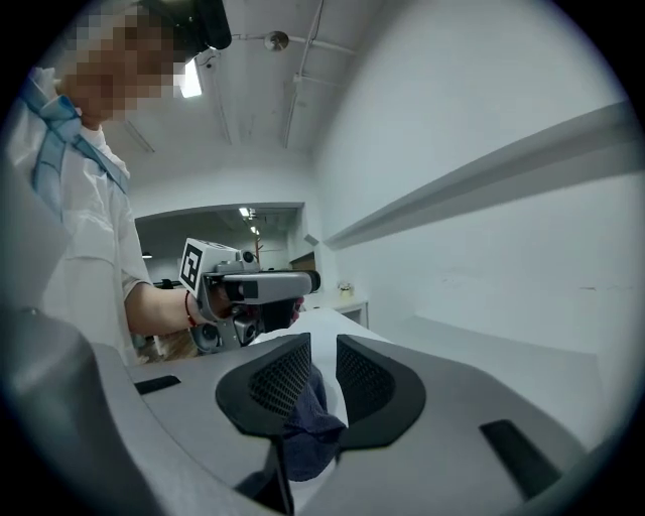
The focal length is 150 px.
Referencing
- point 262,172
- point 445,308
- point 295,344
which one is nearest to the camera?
point 295,344

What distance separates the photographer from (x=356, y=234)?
1.560 m

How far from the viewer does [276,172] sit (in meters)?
2.156

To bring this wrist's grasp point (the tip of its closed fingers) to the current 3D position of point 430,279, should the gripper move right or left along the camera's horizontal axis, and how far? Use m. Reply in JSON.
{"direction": "right", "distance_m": 0.641}

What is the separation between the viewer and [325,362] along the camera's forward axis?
0.774 ft

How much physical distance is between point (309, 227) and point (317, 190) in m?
0.574

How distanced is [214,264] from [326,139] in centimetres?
219.9

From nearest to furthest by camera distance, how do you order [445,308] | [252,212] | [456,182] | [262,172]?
[456,182], [445,308], [262,172], [252,212]

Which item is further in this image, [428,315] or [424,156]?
[428,315]

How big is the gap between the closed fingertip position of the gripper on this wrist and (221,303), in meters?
0.124

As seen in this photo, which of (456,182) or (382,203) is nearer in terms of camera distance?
(456,182)

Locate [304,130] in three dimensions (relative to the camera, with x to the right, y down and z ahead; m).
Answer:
(-0.287, -1.968, 1.889)

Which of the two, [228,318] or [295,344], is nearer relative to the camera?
[295,344]

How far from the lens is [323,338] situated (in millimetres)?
326

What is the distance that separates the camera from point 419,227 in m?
0.834

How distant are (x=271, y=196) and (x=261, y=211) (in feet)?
7.487

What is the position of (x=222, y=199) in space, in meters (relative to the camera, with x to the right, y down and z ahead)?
(-1.506, -0.906, 1.924)

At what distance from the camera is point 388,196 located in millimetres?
883

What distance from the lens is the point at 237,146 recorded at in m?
1.967

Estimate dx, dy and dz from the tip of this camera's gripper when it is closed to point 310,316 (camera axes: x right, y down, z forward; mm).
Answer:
(-34, 129, 362)

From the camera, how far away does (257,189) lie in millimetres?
2076

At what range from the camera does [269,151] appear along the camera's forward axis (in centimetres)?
212.5

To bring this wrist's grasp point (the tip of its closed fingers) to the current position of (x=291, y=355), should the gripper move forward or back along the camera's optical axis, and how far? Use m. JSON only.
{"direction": "back", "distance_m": 0.024}

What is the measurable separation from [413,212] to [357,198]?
1.686 feet

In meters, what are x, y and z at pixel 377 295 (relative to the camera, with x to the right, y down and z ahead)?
(0.481, 0.322, 1.303)

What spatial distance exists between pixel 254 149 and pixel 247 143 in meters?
0.191

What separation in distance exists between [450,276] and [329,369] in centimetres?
80.7
